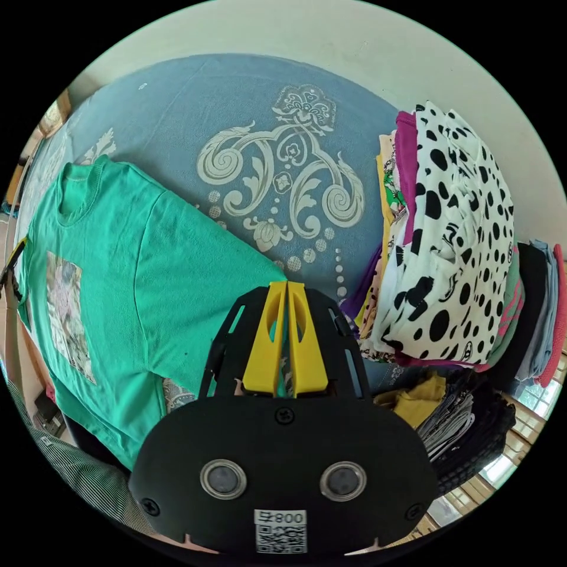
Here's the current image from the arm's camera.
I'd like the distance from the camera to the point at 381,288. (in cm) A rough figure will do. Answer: Approximately 20 cm.
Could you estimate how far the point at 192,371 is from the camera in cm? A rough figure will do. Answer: Looks like 22 cm.
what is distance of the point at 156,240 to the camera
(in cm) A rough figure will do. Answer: That's 20 cm.
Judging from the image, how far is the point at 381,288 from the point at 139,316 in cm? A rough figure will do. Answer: About 38 cm, straight-line.
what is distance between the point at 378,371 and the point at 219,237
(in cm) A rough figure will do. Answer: Estimated: 44 cm.
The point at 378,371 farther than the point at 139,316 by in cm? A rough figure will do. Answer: About 12 cm further away.
